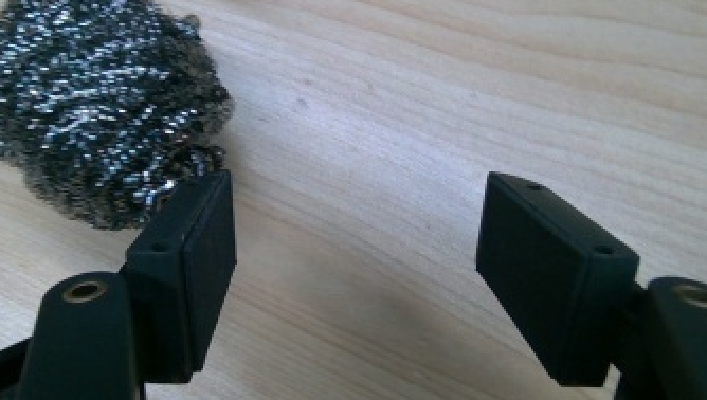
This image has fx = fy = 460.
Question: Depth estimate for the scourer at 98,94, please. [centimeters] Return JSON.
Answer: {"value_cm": 9.0}

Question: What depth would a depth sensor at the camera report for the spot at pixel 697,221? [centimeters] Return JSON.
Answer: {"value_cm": 14.4}

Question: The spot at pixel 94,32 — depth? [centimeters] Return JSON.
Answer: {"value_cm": 9.6}

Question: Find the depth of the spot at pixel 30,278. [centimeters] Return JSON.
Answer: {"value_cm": 12.5}

